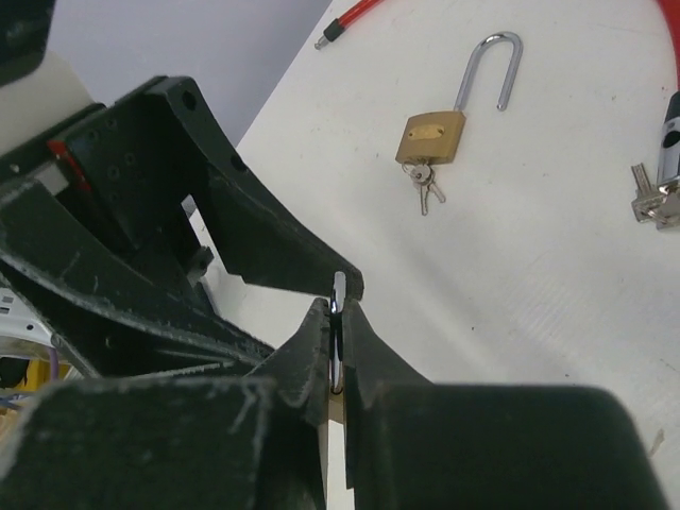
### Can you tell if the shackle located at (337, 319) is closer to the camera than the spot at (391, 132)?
Yes.

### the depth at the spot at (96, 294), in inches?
Approx. 4.8 inches.

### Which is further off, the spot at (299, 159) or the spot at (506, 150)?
The spot at (299, 159).

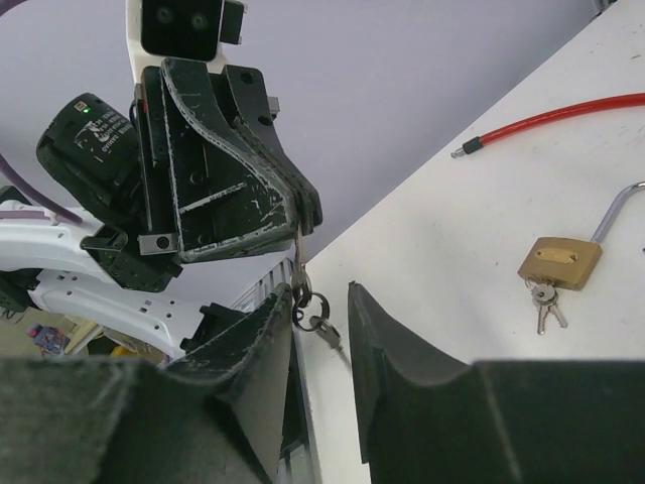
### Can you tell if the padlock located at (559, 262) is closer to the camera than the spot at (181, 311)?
Yes.

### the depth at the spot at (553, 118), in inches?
Approx. 19.8 inches.

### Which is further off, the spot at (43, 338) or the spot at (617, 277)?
The spot at (43, 338).

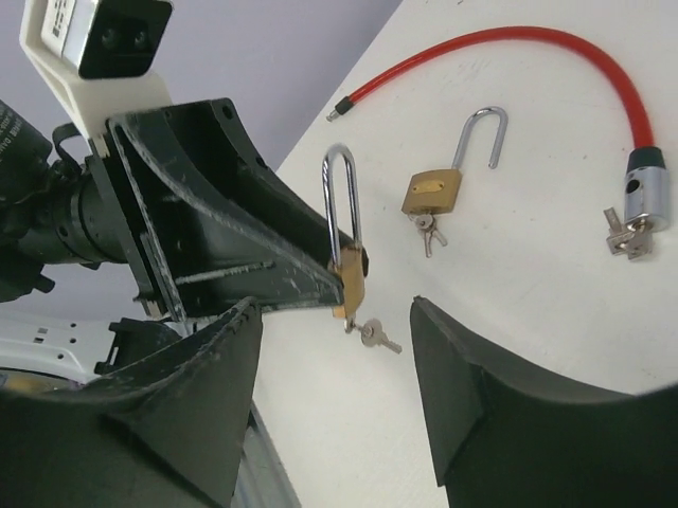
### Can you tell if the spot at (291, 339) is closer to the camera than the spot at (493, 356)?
No.

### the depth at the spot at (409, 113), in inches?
Approx. 20.8 inches.

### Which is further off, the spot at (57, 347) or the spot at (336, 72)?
The spot at (336, 72).

